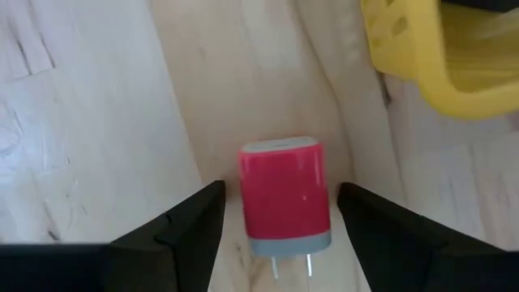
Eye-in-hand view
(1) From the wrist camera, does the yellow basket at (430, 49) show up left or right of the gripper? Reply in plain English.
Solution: Right, no doubt.
